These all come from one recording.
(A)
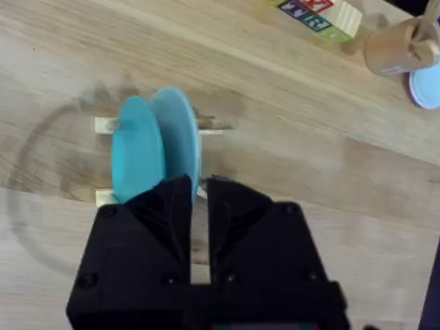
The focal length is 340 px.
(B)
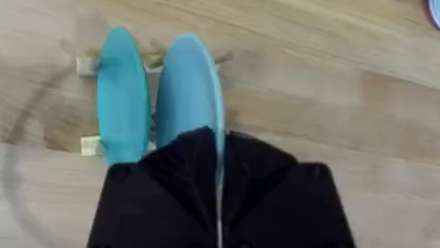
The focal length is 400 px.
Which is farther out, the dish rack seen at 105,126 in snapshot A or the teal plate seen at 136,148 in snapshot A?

It's the dish rack.

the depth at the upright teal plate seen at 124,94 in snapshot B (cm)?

The depth is 27.1cm.

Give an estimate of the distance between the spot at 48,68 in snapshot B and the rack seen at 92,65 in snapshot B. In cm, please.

Straight line: 4.0cm.

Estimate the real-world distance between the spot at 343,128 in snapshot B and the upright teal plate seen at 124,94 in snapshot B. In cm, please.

About 26.2cm.

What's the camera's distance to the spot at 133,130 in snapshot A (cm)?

It's about 25.8cm away.

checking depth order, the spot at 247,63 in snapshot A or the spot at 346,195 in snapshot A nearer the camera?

The spot at 247,63 in snapshot A is closest.

